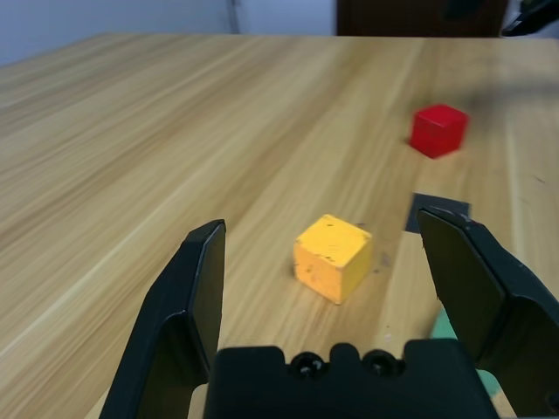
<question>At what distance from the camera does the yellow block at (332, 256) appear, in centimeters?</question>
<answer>21.9 centimeters</answer>
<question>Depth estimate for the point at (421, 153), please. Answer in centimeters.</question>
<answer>37.8 centimeters</answer>
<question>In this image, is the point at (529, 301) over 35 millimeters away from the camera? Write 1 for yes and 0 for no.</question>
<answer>1</answer>
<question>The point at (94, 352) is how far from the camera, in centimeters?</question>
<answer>21.8 centimeters</answer>
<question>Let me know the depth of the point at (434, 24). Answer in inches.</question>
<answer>63.0 inches</answer>
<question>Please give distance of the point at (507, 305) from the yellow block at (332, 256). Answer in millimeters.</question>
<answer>145 millimeters</answer>
